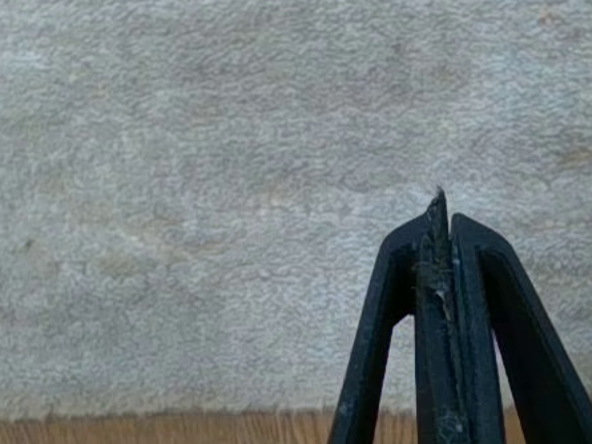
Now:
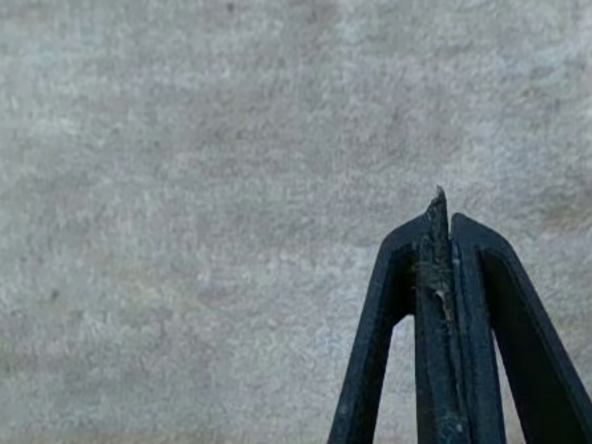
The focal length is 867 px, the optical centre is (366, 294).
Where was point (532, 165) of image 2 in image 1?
[548, 102]
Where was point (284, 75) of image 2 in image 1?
[272, 1]
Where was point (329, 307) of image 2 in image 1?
[325, 257]
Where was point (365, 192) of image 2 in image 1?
[363, 132]
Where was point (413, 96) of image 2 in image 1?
[416, 25]
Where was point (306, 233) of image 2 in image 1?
[299, 177]
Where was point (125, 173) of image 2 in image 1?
[100, 112]
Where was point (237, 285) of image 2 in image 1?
[225, 233]
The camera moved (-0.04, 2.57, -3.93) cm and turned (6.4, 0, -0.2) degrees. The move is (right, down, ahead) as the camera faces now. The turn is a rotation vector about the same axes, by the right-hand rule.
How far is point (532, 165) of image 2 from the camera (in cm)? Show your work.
Match in image 1: (548, 102)
Lens distortion: small
Without the rotation = (548, 102) rotated by (-6.4, 0, 0.2) degrees = (545, 202)
Shift in y = 202 − 165 = 37 px
Pixels from centre = 202 − 294 = -92 px
Depth = (focal length × move down − pixels from centre × move ahead) ÷ shift = (867 × 2.57 − (-92) × (-3.93)) ÷ 37 = (2228.19 − 361.56) ÷ 37 = 1866.63 ÷ 37 = 50.4 cm
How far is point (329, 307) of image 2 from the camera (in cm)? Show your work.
Match in image 1: (325, 257)
Lens distortion: small
Without the rotation = (325, 257) rotated by (-6.4, 0, 0.2) degrees = (325, 354)
Shift in y = 354 − 307 = 47 px
Pixels from centre = 354 − 294 = 60 px
Depth = (focal length × move down − pixels from centre × move ahead) ÷ shift = (867 × 2.57 − 60 × (-3.93)) ÷ 47 = (2228.19 − (-235.8)) ÷ 47 = 2463.99 ÷ 47 = 52.4 cm
